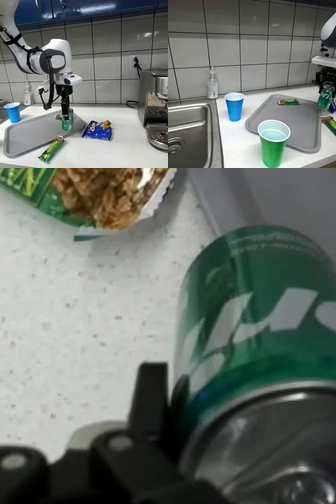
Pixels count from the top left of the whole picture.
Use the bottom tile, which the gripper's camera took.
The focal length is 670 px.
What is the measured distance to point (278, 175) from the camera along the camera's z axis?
0.859 feet

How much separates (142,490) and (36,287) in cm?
18.2

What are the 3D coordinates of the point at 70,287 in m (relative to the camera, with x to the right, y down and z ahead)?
(-0.040, -0.020, 0.274)

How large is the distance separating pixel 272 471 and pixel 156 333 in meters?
0.147

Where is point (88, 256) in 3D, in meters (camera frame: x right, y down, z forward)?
(-0.033, -0.032, 0.270)

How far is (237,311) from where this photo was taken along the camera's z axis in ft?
0.526

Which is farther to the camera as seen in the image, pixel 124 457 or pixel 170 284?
pixel 170 284

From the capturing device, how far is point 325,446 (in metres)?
0.139

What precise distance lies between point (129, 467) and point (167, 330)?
17.2 cm

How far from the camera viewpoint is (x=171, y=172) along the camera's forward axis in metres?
0.236

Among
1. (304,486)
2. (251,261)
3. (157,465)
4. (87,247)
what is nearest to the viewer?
(157,465)

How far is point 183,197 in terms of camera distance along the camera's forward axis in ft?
0.869

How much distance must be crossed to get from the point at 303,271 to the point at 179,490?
92 millimetres

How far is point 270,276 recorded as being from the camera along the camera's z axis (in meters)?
0.173

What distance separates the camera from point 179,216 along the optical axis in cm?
26.7

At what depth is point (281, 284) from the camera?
16.8 cm

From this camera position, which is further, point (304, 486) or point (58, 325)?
point (58, 325)
